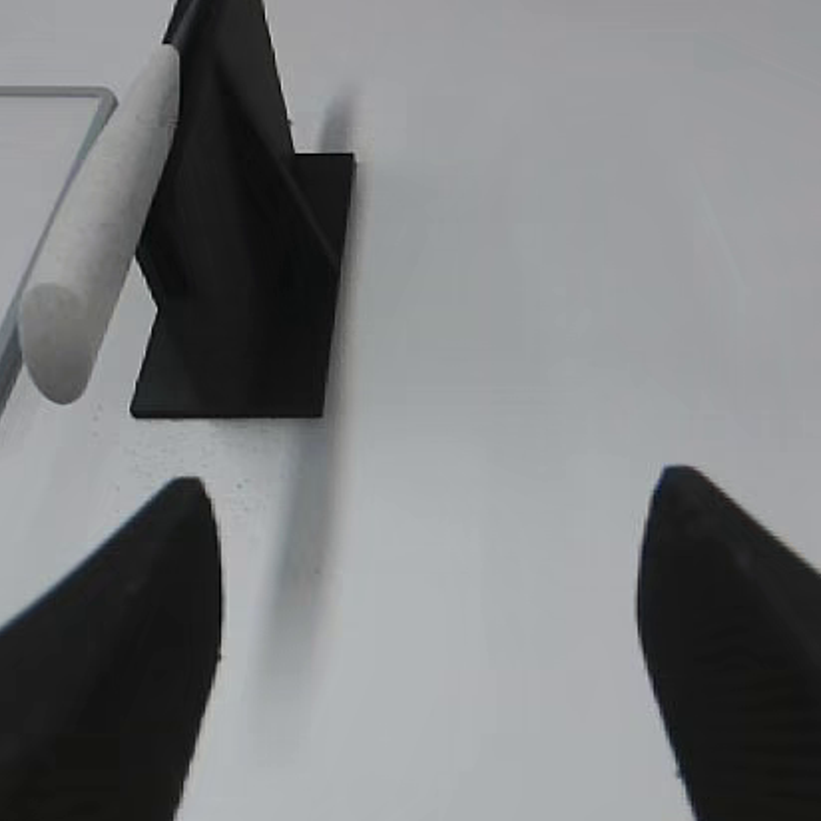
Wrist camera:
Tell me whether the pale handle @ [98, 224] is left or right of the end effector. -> The lateral correction needed for the pale handle @ [98, 224] is to the left.
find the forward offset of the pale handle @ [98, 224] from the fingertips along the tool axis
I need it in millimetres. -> Looking down the gripper's axis, the fingertips are behind the pale handle @ [98, 224] by 152 mm.
